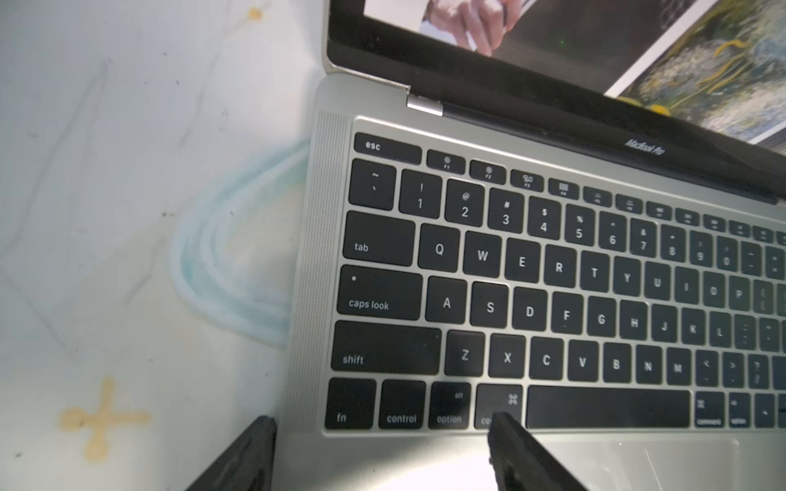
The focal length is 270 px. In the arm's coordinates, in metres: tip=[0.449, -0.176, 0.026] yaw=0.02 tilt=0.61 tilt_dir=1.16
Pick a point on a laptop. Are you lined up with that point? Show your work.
Laptop: pixel (541, 266)
Going straight down, the gripper lands at: (382, 414)
Offset right in the image ≈ 0.073 m
Offset up in the image ≈ 0.051 m
Image right, in the arm's axes = (cos(yaw), sin(yaw)) = (cos(0.02), sin(0.02)) = (1.000, 0.020)
Image up, in the arm's axes = (-sin(yaw), cos(yaw)) = (-0.020, 1.000)
Move = offset right × image right + offset up × image up = 0.073 × (1.000, 0.020) + 0.051 × (-0.020, 1.000) = (0.072, 0.052) m
New position = tip + move = (0.449, -0.176) + (0.072, 0.052) = (0.521, -0.124) m
Distance to move = √(0.072² + 0.052²) = 0.089 m
Lined up (within 0.02 m)? 0.089 ≥ 0.02, so no
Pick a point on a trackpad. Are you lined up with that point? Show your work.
Trackpad: pixel (634, 464)
Going straight down, the gripper lands at: (382, 414)
Offset right in the image ≈ 0.121 m
Offset up in the image ≈ -0.034 m
Image right, in the arm's axes = (cos(yaw), sin(yaw)) = (cos(0.02), sin(0.02)) = (1.000, 0.020)
Image up, in the arm's axes = (-sin(yaw), cos(yaw)) = (-0.020, 1.000)
Move = offset right × image right + offset up × image up = 0.121 × (1.000, 0.020) + (-0.034) × (-0.020, 1.000) = (0.122, -0.032) m
New position = tip + move = (0.449, -0.176) + (0.122, -0.032) = (0.571, -0.208) m
Distance to move = √(0.122² + (-0.032)²) = 0.126 m
Lined up (within 0.02 m)? 0.126 ≥ 0.02, so no
